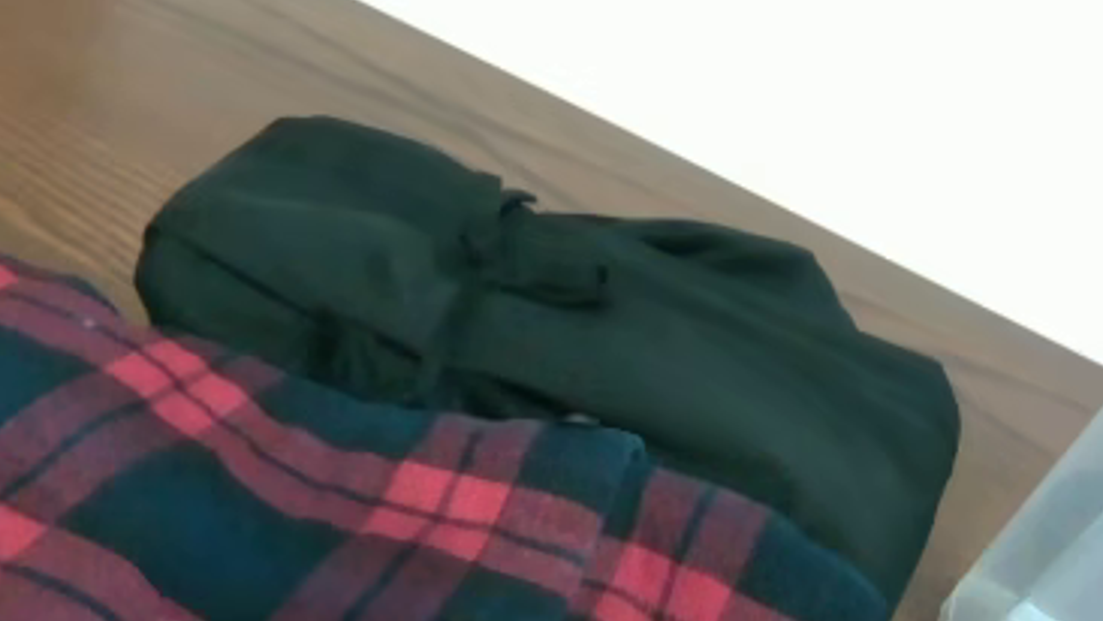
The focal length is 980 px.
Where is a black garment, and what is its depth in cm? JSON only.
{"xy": [348, 254], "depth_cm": 31.7}
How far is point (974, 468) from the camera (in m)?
0.434
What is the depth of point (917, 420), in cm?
35.6
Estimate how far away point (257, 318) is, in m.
0.295
